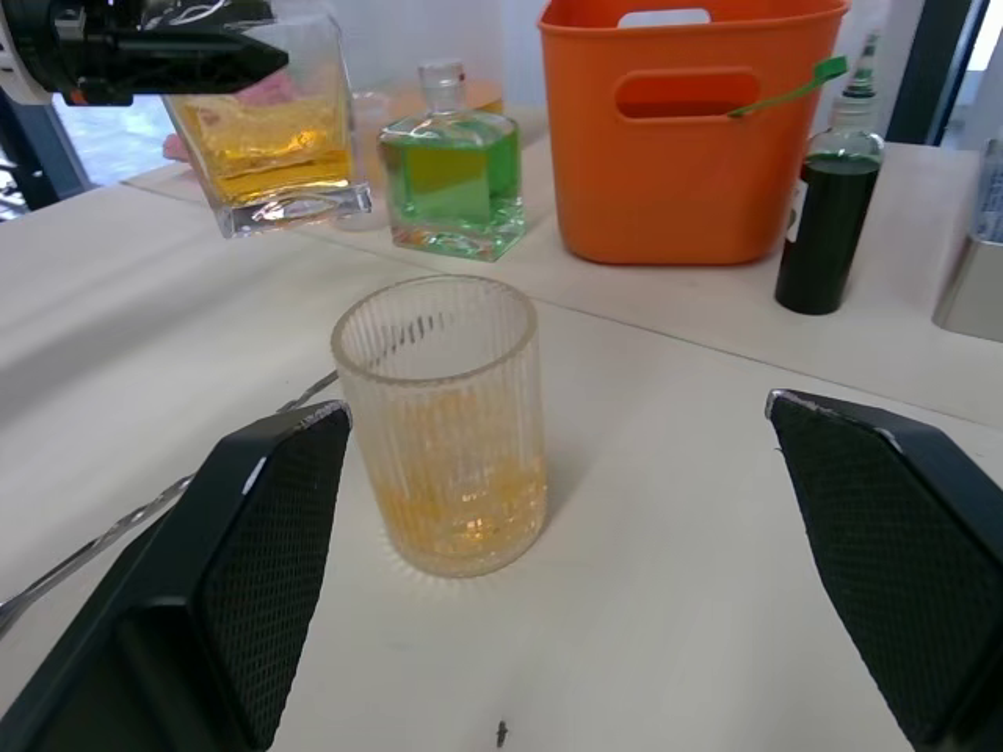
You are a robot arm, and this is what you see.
Measure the width of the green square bottle from the image. (in cm)
9.6
what is distance of the green square bottle to the camera
(in cm)
41.5
